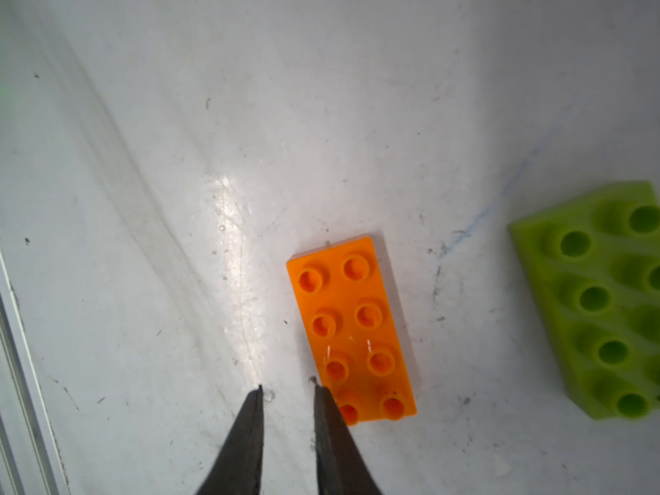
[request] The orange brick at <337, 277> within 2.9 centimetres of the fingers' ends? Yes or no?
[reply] No.
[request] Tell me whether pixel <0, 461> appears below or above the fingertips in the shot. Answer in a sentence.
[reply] In the shot, pixel <0, 461> is below the fingertips.
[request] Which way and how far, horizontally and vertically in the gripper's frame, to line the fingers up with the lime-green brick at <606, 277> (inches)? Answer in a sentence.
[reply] To line the gripper up with the lime-green brick at <606, 277> in its own frame, it should move 3.6 inches right and 1.7 inches up.
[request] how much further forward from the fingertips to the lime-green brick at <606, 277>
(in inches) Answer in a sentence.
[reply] Ignoring sideways offset, the lime-green brick at <606, 277> is ahead of the fingertips along the approach axis by 0.3 inches.
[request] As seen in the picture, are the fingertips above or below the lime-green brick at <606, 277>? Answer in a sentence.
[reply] The fingertips appear below the lime-green brick at <606, 277> in the picture.
